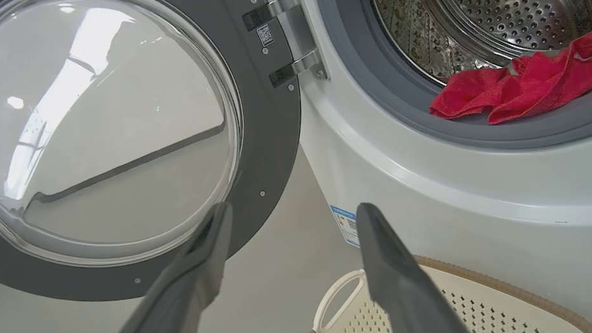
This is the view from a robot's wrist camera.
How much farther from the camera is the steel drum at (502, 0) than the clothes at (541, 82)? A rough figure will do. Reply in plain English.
21 centimetres more distance.
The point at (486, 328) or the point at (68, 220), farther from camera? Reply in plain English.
The point at (486, 328) is further.
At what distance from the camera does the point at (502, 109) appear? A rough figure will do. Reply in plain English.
The depth is 32 centimetres.
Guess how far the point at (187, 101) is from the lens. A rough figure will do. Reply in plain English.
About 35 centimetres from the camera.
